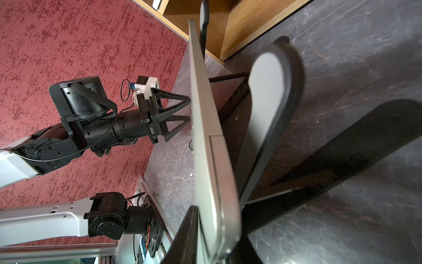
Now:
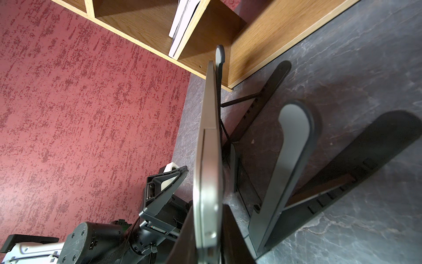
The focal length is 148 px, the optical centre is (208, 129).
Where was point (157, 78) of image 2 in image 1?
[149, 46]
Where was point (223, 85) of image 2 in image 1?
[214, 55]
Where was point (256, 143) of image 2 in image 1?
[239, 120]
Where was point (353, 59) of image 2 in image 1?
[360, 25]
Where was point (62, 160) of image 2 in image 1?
[36, 119]
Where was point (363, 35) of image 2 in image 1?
out of view
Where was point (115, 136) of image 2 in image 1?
hidden
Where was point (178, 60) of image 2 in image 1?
[164, 15]
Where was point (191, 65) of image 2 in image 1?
[180, 25]
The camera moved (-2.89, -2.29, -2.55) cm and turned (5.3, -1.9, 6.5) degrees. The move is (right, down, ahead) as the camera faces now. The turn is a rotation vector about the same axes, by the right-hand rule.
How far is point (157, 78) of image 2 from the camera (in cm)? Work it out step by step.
In image 1: (149, 46)
Lens distortion: small, but non-square pixels can throw off triangulation
Estimated depth ≈ 79.0 cm
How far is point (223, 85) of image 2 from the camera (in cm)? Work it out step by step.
In image 1: (214, 55)
Lens distortion: small, but non-square pixels can throw off triangulation
Estimated depth ≈ 39.2 cm
